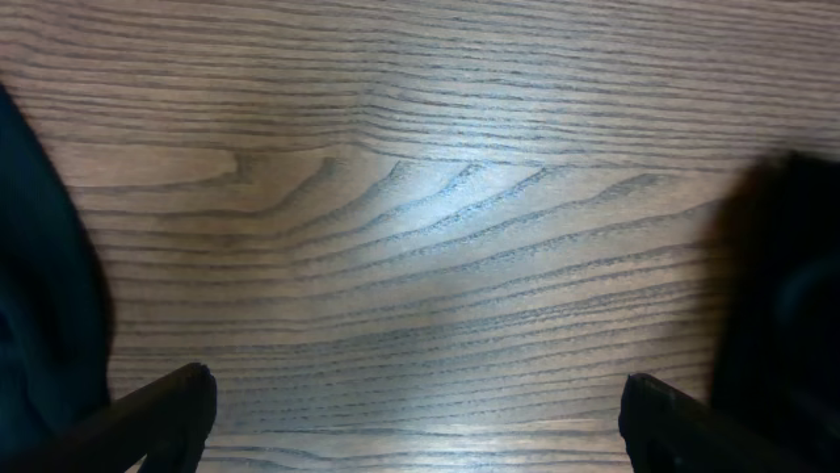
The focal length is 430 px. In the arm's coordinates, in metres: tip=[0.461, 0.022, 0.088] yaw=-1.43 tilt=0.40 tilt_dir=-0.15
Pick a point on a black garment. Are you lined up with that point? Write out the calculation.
Black garment: pixel (54, 306)
Spot straight below the gripper: (394, 297)
Error right in the picture: about -0.124 m
Error up in the picture: about 0.003 m
Picture right, in the arm's axes = (cos(yaw), sin(yaw)) = (cos(-1.43), sin(-1.43)) = (0.140, -0.990)
Picture up, in the arm's axes = (-sin(yaw), cos(yaw)) = (0.990, 0.140)
Move = error right * picture right + error up * picture up = -0.124 * (0.140, -0.990) + 0.003 * (0.990, 0.140) = (-0.014, 0.123) m
New position = tip + move = (0.461, 0.022) + (-0.014, 0.123) = (0.447, 0.145) m
Length of the move = sqrt((-0.014)^2 + 0.123^2) = 0.124 m
Lined up (within 0.02 m)? 0.124 >= 0.02, so no
